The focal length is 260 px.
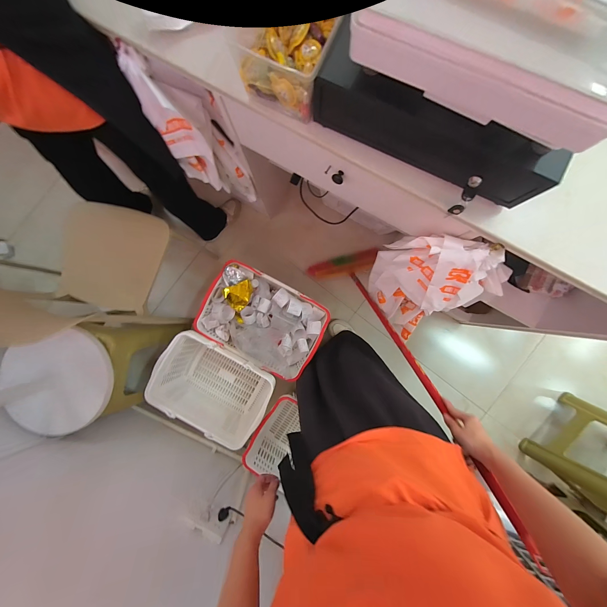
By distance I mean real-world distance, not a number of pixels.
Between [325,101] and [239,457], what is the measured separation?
46.33 inches

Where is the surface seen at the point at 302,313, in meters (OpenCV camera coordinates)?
(-0.005, 0.037, 0.984)

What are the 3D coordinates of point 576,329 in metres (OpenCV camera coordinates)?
(0.768, 0.073, 0.725)

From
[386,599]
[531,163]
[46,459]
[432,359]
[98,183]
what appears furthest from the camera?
[432,359]

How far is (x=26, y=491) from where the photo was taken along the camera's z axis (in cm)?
73.0

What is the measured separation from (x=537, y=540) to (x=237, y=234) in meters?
1.233

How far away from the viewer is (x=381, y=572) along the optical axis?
0.214m

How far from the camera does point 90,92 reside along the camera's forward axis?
1.812ft

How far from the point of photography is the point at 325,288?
1225 millimetres

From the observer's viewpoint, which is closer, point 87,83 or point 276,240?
point 87,83

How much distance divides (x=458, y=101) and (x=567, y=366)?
4.963 ft

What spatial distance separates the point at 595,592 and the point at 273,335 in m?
0.904

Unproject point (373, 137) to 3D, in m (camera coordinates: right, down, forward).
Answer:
(0.126, -0.302, 0.469)

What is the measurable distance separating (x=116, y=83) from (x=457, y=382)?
1642mm

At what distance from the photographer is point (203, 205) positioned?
3.536ft

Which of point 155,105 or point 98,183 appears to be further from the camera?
point 98,183

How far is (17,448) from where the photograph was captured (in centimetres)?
70.8

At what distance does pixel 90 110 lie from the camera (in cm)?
56.1

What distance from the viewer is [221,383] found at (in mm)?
1142

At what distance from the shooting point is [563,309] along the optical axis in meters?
0.754

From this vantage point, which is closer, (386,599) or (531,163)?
(386,599)

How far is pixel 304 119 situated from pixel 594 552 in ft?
2.382

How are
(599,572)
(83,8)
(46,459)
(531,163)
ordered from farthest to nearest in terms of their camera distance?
(46,459) > (83,8) > (531,163) > (599,572)
